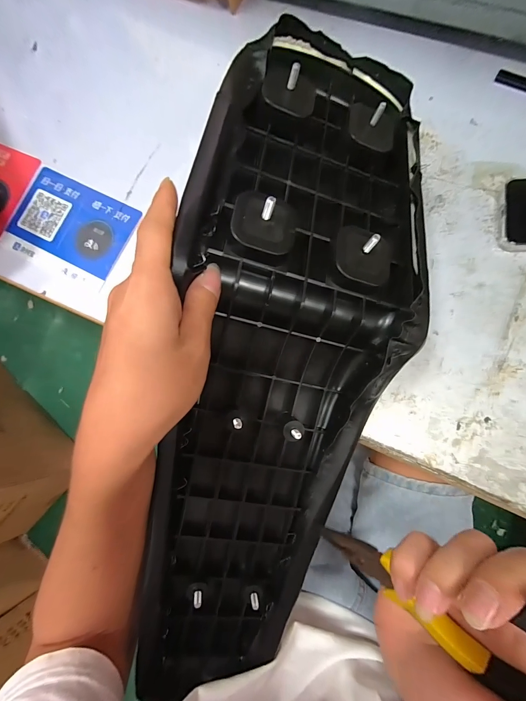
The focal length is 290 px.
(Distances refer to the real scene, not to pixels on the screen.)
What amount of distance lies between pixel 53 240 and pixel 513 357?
1.832 feet

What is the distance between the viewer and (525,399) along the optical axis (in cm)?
28.5

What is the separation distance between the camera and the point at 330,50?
29.9cm

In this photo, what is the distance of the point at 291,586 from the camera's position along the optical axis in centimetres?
24.9

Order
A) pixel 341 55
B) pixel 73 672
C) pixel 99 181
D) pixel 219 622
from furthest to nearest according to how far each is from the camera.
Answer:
pixel 99 181, pixel 341 55, pixel 219 622, pixel 73 672

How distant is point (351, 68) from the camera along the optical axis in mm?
309

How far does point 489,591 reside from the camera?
12.6cm

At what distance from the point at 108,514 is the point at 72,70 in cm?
58.3

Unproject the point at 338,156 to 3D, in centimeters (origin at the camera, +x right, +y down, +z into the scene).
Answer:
(7.0, -17.2, 27.9)

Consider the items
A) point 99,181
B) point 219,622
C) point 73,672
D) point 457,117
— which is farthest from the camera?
point 99,181

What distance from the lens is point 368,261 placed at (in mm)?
225

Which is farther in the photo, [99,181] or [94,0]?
[94,0]

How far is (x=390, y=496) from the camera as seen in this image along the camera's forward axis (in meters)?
0.367

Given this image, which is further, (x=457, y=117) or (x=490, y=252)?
(x=457, y=117)

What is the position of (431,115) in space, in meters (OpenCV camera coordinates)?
(0.199, -0.268, 0.360)

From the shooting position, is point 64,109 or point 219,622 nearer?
point 219,622

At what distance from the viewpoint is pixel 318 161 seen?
10.70 inches

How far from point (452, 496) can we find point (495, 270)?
0.892 ft

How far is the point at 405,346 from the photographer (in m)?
0.217

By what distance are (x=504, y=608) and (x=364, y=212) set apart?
0.924ft

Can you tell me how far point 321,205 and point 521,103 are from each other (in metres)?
0.307

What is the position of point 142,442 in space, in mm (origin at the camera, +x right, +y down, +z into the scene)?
(-70, 57, 167)

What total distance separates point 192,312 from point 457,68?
0.445m
